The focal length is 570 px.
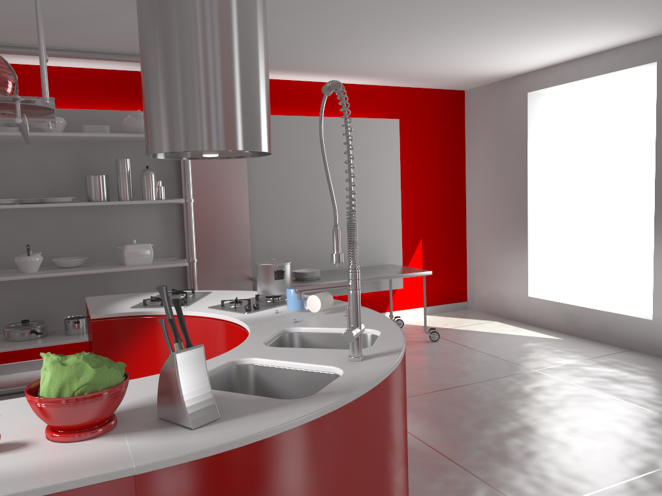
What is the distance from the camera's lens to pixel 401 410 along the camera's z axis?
192 cm

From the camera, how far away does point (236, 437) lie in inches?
51.1

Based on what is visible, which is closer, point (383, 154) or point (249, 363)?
point (249, 363)

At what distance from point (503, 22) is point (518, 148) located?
2.15 m

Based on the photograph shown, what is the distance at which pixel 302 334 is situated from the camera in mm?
2376

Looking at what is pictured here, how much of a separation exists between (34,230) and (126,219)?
71 cm

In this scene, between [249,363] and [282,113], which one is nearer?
[249,363]

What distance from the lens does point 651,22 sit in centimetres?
417

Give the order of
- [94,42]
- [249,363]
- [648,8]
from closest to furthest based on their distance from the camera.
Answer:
[249,363] < [648,8] < [94,42]

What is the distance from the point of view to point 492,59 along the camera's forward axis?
5.17 meters

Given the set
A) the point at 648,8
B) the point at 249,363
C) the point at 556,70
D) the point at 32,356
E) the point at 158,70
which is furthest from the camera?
the point at 556,70

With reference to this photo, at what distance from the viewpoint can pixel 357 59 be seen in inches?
197

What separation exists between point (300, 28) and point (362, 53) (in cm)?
92

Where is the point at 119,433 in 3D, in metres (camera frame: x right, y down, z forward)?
(-0.50, 0.44, 1.35)

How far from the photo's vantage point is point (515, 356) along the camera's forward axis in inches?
192

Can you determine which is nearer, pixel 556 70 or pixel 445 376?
pixel 445 376

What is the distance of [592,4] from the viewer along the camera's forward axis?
12.2 ft

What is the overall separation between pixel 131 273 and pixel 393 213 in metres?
2.69

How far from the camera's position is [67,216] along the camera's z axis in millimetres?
4733

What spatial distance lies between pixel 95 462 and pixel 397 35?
3.85m

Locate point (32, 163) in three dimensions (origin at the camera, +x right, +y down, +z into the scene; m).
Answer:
(-2.39, -0.68, 4.60)

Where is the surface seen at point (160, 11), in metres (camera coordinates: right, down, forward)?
(-0.79, -1.09, 2.66)

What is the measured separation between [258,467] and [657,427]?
9.74 ft
